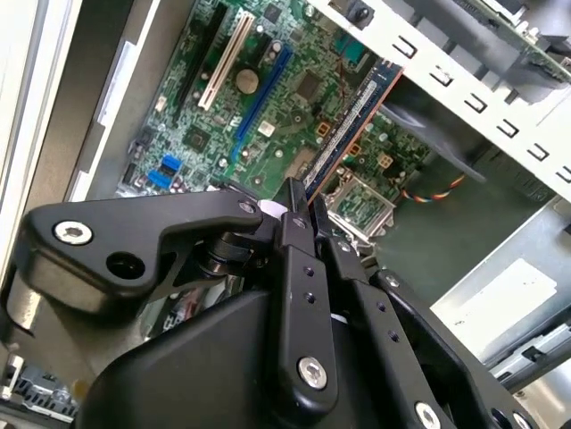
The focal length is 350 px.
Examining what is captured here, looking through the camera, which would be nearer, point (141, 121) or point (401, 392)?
point (401, 392)

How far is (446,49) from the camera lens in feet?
1.01

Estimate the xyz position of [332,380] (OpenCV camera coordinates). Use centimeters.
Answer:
(0.9, 3.0, 6.4)

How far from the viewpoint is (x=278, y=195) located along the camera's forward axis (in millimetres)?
150

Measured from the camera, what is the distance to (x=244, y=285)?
0.11 meters

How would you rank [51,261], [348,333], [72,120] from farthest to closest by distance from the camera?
1. [72,120]
2. [348,333]
3. [51,261]

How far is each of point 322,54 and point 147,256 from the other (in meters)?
0.28

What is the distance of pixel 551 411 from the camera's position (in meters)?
0.45

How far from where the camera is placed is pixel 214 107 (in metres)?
0.33

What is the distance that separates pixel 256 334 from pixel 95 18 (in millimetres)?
161

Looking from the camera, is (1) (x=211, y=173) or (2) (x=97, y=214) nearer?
(2) (x=97, y=214)

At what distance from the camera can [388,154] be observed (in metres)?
0.34

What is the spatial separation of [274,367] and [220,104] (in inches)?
11.72

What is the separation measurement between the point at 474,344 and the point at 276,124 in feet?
0.81

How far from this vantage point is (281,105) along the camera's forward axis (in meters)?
0.33

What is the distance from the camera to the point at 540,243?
0.22 m

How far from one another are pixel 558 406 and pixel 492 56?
17.52 inches

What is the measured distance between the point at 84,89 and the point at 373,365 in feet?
0.59

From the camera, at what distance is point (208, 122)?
33.4cm

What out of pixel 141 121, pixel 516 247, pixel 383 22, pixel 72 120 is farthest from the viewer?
pixel 141 121

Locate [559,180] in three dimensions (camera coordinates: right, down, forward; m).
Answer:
(0.144, -0.018, 0.182)

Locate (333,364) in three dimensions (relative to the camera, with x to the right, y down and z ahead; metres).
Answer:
(0.009, 0.029, 0.067)

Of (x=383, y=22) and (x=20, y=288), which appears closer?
(x=20, y=288)
